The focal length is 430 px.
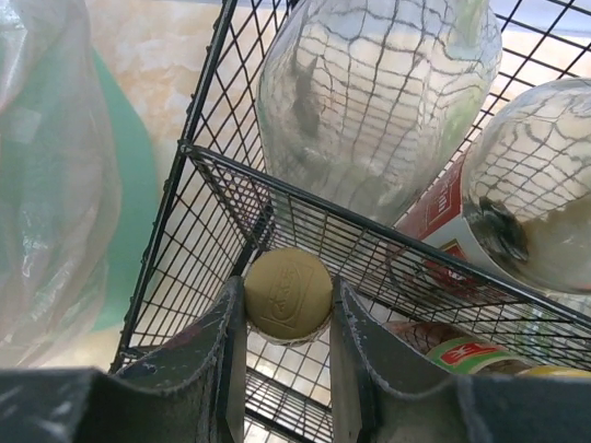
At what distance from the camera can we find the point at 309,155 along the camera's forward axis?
12.4cm

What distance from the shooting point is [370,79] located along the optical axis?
9.7cm

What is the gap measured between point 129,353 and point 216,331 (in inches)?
3.29

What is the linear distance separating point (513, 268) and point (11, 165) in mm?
144

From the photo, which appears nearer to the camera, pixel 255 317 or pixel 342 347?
pixel 342 347

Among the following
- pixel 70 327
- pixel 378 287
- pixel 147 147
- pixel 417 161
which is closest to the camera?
pixel 417 161

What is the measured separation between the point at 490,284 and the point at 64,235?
0.449ft

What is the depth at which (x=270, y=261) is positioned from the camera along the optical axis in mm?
133

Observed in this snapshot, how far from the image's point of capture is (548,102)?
11.2 cm

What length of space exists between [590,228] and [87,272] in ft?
0.569

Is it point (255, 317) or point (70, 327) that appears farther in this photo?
point (70, 327)

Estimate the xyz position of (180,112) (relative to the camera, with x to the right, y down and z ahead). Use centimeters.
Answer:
(-9.5, -9.0, 35.7)

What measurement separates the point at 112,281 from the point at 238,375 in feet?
0.579

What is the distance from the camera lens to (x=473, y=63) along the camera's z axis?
98 millimetres

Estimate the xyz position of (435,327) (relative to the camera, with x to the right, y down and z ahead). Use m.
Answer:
(0.079, 0.060, 0.239)

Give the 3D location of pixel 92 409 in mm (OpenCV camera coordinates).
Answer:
(-16, 15, 34)

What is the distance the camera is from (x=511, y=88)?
1.155ft

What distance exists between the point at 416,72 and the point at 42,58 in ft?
0.306

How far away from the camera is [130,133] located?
12.26 inches

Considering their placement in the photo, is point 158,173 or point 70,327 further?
point 158,173

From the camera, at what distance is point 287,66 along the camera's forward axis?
0.105m

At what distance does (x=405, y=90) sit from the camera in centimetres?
9.8

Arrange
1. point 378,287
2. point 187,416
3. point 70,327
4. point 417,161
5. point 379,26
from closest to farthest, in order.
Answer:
point 187,416
point 379,26
point 417,161
point 70,327
point 378,287
